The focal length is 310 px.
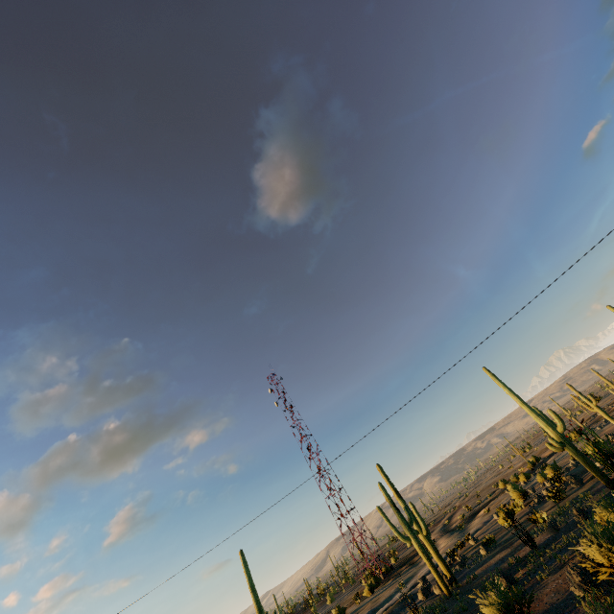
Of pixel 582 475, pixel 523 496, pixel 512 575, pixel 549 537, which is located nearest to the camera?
pixel 512 575

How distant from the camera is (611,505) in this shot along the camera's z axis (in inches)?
575

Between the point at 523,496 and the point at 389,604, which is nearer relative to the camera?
the point at 389,604

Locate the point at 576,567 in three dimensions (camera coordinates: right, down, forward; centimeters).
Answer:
(1027, 994, 1172)

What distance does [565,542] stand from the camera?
17.6 metres

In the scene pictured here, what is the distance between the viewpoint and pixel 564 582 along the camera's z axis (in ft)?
45.0

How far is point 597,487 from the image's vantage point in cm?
2380

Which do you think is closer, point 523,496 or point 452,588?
point 452,588

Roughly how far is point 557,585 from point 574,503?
1351cm

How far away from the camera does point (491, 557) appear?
24.5 m

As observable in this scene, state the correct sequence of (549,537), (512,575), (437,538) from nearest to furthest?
(512,575), (549,537), (437,538)

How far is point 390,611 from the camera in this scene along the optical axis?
28.7 m

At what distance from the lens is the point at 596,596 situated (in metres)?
11.0

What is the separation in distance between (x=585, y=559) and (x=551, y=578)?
16.3ft

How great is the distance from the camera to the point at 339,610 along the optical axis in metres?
50.8

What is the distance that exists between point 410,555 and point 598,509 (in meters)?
75.8

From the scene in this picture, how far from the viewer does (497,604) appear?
12195 millimetres

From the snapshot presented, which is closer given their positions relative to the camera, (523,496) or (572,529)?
(572,529)

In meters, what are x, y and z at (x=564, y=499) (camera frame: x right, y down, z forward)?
(22.75, 16.99, 27.11)

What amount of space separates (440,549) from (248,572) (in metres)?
44.9

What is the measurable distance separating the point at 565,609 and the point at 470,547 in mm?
28240

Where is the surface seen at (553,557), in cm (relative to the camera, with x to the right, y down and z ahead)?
(1371, 1398, 1711)

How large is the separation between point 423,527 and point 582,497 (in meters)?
12.0
